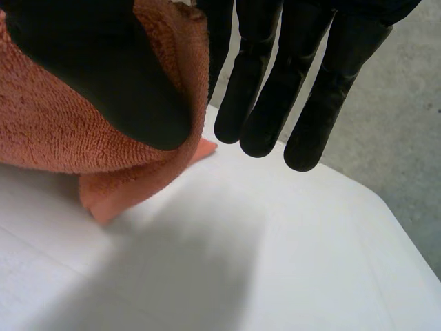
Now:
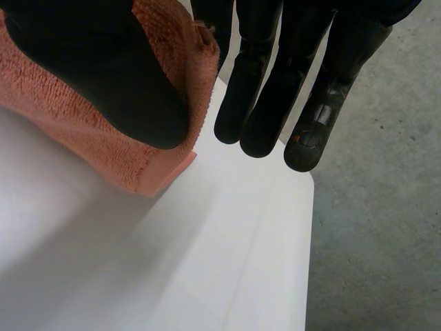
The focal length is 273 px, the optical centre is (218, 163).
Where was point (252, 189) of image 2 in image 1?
[336, 223]
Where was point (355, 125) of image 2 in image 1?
[406, 119]
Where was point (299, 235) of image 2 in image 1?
[419, 269]
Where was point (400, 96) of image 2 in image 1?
out of view
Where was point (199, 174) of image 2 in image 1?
[270, 219]
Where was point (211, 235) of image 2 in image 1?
[331, 304]
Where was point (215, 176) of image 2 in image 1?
[288, 217]
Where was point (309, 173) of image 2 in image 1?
[371, 191]
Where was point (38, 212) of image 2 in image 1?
out of view
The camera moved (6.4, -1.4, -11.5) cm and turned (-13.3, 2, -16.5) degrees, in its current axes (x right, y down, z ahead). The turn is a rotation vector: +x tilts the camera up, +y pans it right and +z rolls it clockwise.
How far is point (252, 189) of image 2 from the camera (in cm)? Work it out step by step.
Match in image 1: (336, 223)
Lens distortion: small
Corrected for the turn = (336, 223) rotated by (13.3, -2, 16.5) degrees = (309, 187)
Disparity in x = 309 − 252 = 57 px
Pixels from centre = 309 − 218 = 91 px
Depth = (focal length × move right − pixels from centre × move ahead) / disparity = (273 × 6.4 − 91 × (-11.5)) / 57 = (1747.2 − (-1046.5)) / 57 = 2793.7 / 57 = 49.0 cm
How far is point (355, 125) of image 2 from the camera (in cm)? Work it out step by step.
Match in image 1: (406, 119)
Lens distortion: small
Corrected for the turn = (406, 119) rotated by (13.3, -2, 16.5) degrees = (414, 110)
Disparity in x = 414 − 355 = 59 px
Pixels from centre = 414 − 218 = 196 px
Depth = (focal length × move right − pixels from centre × move ahead) / disparity = (273 × 6.4 − 196 × (-11.5)) / 59 = (1747.2 − (-2254)) / 59 = 4001.2 / 59 = 67.8 cm
